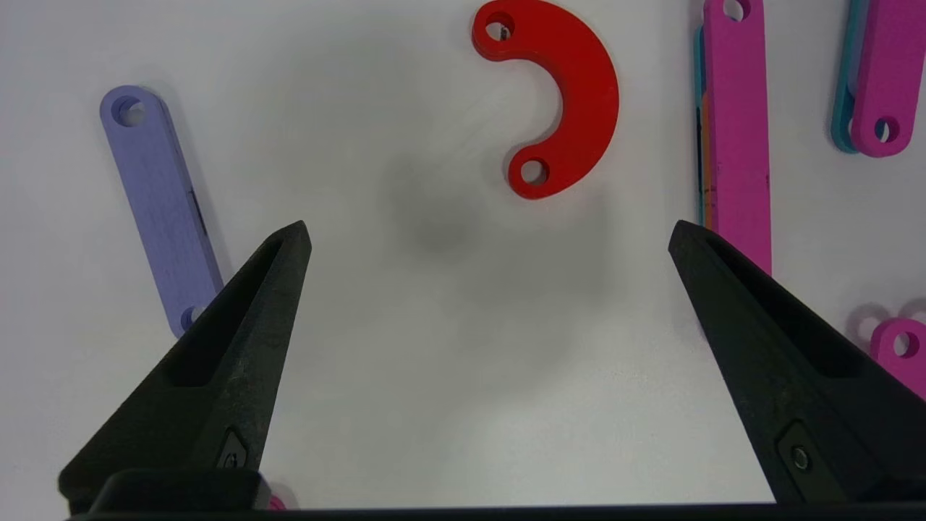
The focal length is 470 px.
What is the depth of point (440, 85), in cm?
16.4
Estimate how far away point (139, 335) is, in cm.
15.9
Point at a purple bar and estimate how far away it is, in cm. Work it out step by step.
Position in the image: (163, 209)
Edge pixels: (134, 216), (194, 196)
Size in pixels = √((194 − 134)² + (216 − 196)²) = 63 px
Real size ≈ 2.0 cm
Distance = focal length × real size / size in pixels = 470 × 2.0 / 63 = 14.9 cm
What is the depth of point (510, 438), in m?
0.167
